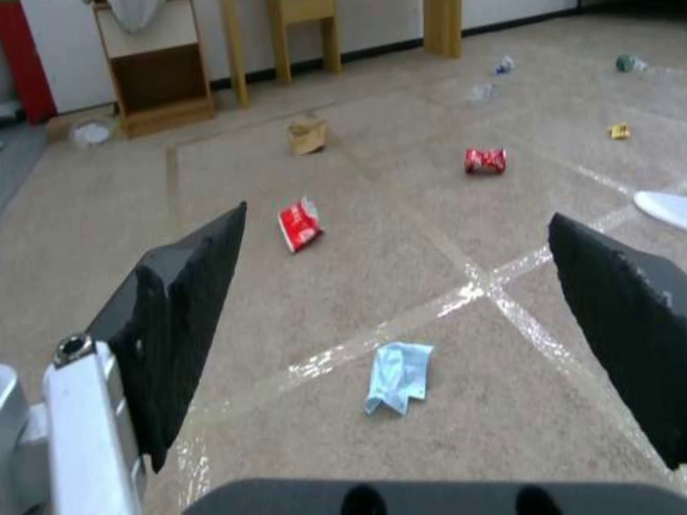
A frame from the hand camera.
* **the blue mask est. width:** 9.6 centimeters
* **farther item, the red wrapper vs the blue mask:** The red wrapper
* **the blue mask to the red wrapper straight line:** 47.4 centimeters
